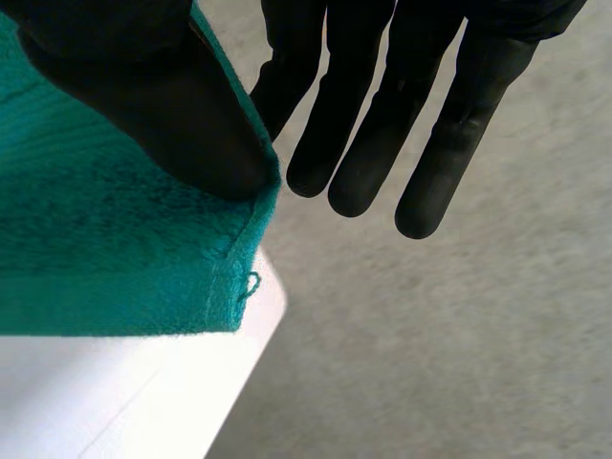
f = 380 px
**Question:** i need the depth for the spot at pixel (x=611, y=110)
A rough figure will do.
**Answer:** 599 mm

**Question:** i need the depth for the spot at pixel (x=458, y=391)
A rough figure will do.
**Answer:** 828 mm

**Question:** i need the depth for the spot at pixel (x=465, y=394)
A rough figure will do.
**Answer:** 826 mm

